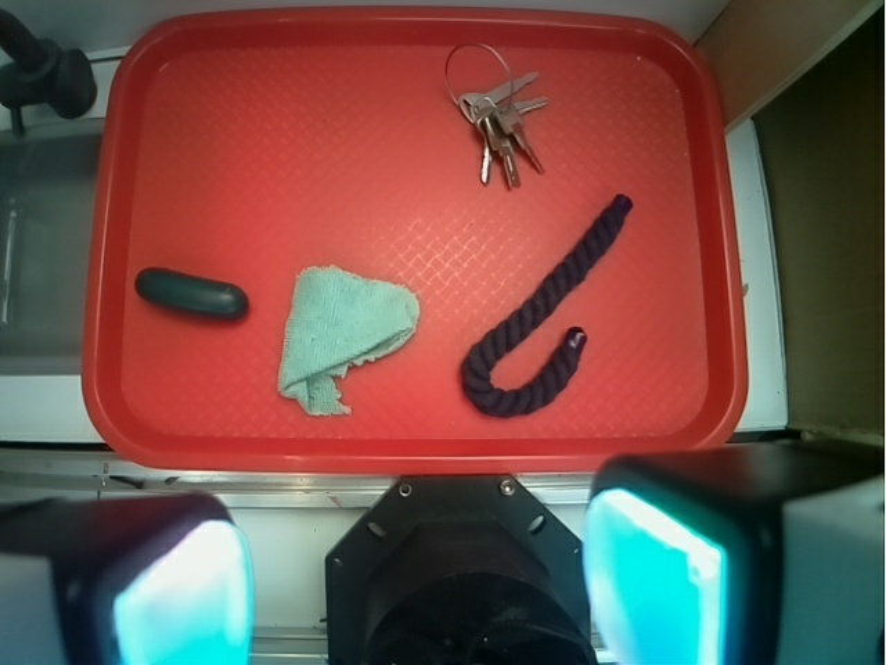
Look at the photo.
Please tell me how long the pickle seen at <191, 294> is. Give it in millimetres. Leave out the unit.
73
54 millimeters wide hole, the pickle seen at <191, 294> pass or not
yes
